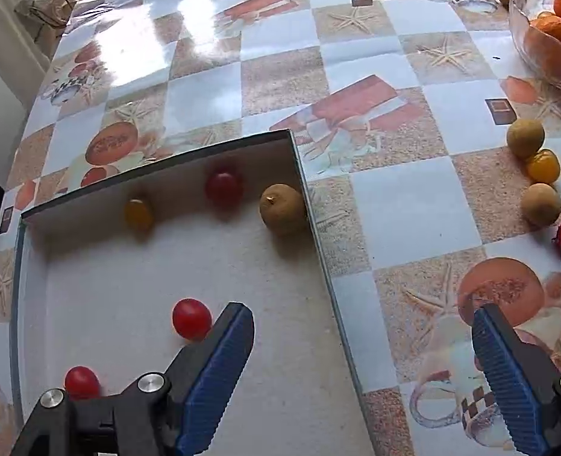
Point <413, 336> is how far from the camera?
7.0 in

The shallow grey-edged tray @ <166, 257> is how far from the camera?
8.9 in

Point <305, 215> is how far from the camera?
7.8 in

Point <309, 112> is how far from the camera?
9.9 in

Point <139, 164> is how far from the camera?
10.5 in

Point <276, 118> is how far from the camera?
10.1 in

